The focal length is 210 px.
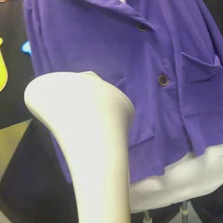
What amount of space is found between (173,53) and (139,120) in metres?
0.142

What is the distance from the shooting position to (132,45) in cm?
33.7

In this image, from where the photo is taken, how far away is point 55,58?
0.341 metres

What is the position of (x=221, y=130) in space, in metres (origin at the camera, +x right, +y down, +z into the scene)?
(0.199, 0.033, 0.352)

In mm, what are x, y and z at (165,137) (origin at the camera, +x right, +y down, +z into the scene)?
(92, 49, 359)

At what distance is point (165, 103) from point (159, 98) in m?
0.014

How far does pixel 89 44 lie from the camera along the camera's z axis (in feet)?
1.097

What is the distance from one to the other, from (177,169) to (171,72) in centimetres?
20.3

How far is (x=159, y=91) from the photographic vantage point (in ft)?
1.145

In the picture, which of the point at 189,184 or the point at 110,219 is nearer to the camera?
the point at 110,219

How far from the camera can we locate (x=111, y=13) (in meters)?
0.325

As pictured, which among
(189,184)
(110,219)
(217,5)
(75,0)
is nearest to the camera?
(110,219)

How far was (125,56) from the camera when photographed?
1.119 feet

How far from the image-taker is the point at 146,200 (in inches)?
15.57

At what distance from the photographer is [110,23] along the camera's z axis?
329 mm

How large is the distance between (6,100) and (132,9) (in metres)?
0.730

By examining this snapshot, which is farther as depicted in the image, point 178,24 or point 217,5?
point 217,5
